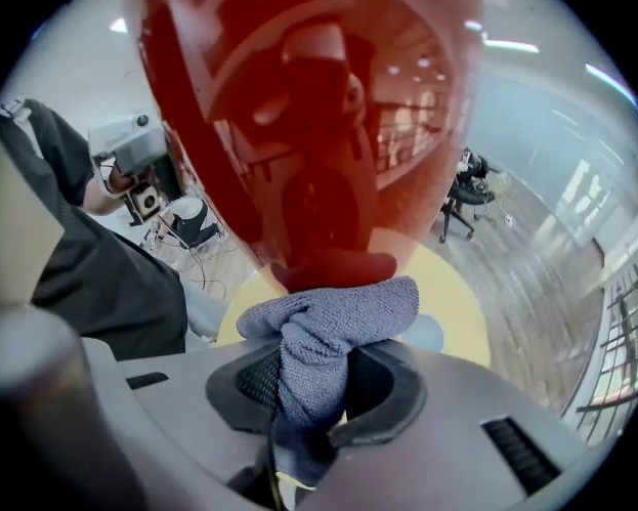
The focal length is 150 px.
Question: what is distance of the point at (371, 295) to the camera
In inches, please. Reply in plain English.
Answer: That's 2.9in.

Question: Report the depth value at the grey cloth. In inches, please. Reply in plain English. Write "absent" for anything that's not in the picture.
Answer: I'd say 2.7in.

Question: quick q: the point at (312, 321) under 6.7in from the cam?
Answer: Yes.

